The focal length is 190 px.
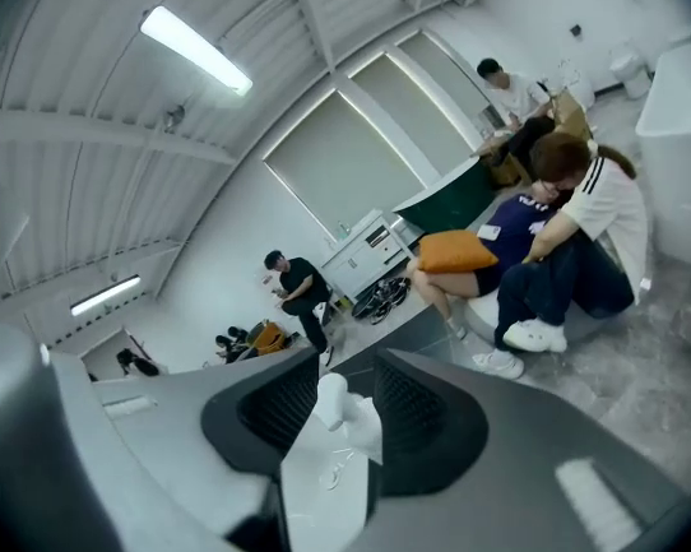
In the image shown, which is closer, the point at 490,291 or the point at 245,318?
the point at 490,291

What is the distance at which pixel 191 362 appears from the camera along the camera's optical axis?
12.363 feet

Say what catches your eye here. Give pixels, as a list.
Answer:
- bottle (333, 402)

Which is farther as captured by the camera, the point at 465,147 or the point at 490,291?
the point at 465,147

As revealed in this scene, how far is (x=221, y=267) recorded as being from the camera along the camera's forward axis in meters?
3.036

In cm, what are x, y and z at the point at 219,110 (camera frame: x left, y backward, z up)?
(138.2, -142.4, 176.8)

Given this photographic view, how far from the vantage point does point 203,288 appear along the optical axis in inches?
126.66

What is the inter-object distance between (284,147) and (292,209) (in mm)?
962

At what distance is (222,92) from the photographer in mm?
1241

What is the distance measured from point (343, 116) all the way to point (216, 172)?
2.045 metres

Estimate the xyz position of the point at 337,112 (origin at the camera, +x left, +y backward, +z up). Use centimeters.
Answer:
(11.1, -217.9, 229.5)

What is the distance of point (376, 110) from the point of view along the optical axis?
2.041m

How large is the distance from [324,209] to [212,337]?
3495 millimetres

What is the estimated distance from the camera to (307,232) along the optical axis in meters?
2.774

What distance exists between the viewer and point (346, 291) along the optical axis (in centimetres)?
246.4

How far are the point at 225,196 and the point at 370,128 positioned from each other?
246.9 centimetres

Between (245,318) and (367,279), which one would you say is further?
(245,318)

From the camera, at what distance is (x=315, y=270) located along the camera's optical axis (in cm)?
229.9
